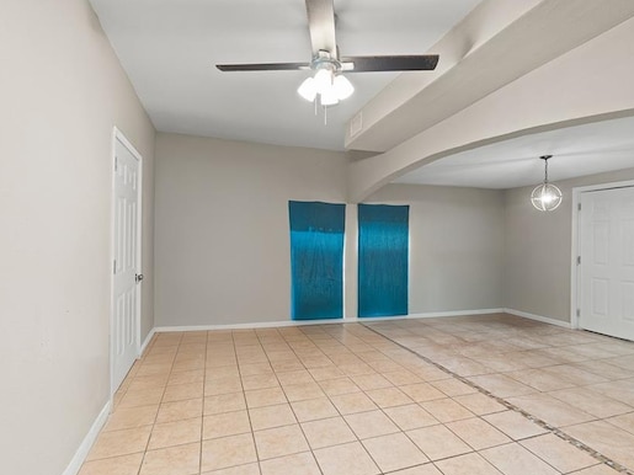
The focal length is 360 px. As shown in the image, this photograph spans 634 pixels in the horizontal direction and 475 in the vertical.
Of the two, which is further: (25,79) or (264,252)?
(264,252)

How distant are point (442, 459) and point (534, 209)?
535 cm

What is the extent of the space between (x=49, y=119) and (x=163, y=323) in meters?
3.75

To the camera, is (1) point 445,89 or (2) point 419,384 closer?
(1) point 445,89

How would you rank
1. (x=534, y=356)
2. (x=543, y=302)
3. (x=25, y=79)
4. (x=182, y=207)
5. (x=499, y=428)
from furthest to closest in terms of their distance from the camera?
(x=543, y=302) > (x=182, y=207) > (x=534, y=356) > (x=499, y=428) > (x=25, y=79)

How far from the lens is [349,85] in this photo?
2.12 meters

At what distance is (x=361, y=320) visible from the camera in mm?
5825

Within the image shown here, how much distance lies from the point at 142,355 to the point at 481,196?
6.08 metres

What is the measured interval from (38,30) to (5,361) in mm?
1378

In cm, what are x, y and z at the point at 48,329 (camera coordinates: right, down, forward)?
(-124, 43, 173)

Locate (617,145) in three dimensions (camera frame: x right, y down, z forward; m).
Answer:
(3.24, -0.99, 3.65)

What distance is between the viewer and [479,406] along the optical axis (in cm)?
279

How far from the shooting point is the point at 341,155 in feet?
18.6

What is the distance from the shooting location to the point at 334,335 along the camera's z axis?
4.95 metres

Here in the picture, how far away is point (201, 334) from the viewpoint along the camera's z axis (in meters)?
4.92

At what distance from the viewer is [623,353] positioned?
13.6 ft

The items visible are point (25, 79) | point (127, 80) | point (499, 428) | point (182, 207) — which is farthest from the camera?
point (182, 207)

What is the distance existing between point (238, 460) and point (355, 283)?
385 centimetres

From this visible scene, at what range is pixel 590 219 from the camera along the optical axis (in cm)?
519

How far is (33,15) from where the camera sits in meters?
1.55

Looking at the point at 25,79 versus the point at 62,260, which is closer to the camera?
the point at 25,79

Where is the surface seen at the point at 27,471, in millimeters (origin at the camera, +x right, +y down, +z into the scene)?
(-1195, 972, 1557)

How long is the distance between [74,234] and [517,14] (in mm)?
2603
